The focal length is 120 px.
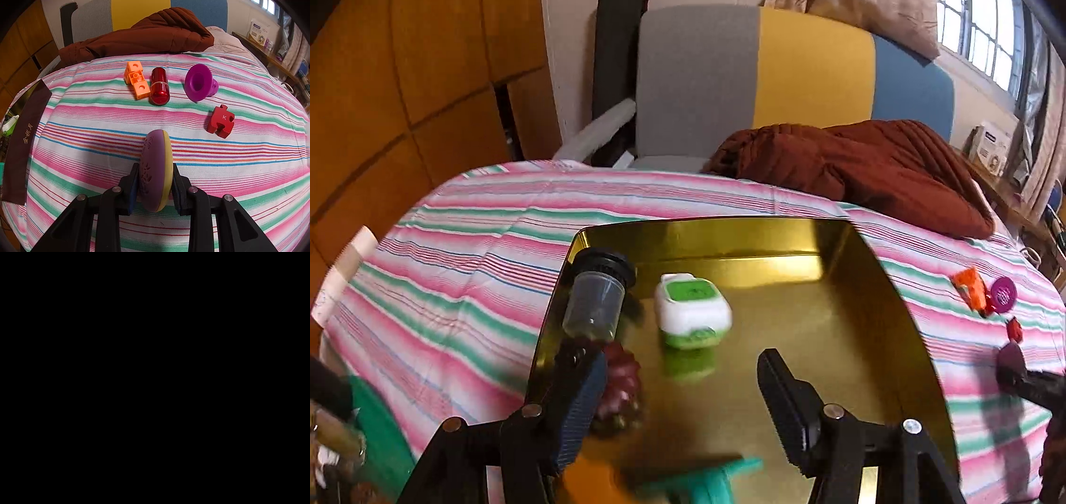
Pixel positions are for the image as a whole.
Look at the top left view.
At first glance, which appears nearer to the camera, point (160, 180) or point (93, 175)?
point (160, 180)

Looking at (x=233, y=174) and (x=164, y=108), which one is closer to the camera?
(x=233, y=174)

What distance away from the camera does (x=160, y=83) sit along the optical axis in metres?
0.155

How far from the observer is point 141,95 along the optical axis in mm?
158

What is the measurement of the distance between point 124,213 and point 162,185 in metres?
0.035

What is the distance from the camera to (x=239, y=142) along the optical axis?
0.132m

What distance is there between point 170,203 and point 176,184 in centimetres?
3.5

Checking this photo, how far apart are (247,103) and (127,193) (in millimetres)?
231

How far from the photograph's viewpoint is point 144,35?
0.666ft

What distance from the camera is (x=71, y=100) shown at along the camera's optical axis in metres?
0.179

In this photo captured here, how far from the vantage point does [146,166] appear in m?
0.096

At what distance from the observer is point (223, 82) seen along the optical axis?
186 millimetres

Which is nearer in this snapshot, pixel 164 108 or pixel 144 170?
pixel 144 170

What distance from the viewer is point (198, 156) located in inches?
5.00

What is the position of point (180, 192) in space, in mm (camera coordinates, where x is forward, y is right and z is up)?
(77, 19, -40)

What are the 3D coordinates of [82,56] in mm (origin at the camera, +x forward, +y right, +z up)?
(263, -226, 251)

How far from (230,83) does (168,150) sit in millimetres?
205
